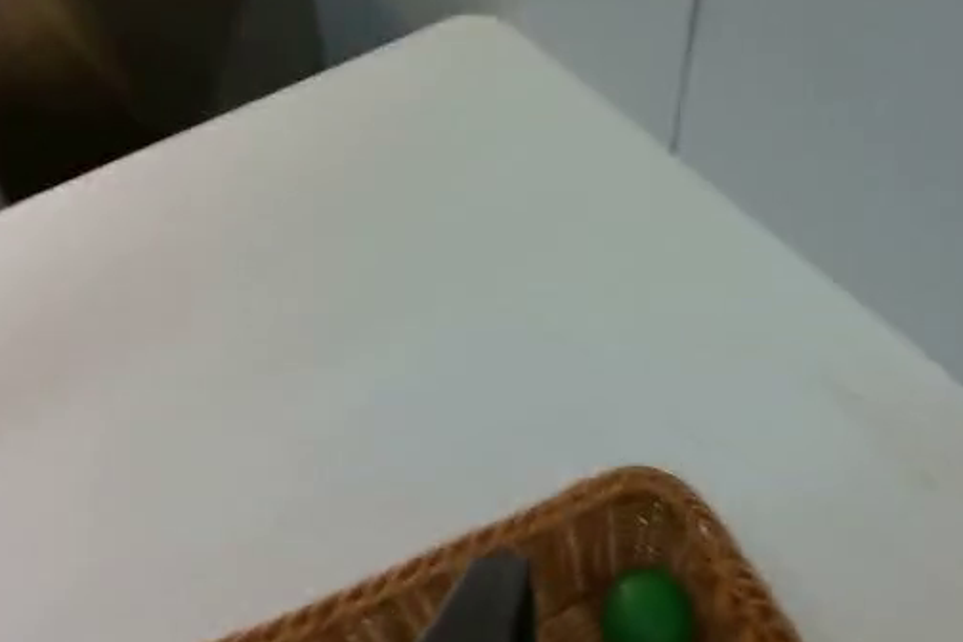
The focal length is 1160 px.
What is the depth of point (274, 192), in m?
0.749
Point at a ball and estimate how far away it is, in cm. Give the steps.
Location: (644, 616)
Edge pixels: (601, 628), (693, 613)
Size in the image = √((693 - 601)² + (628 - 613)²) = 93 px
True size ≈ 4.4 cm
Depth = focal length · true size / size in the image = 1160 · 4.4 / 93 = 54.9 cm
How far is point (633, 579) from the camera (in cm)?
54.4
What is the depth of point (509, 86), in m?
0.836
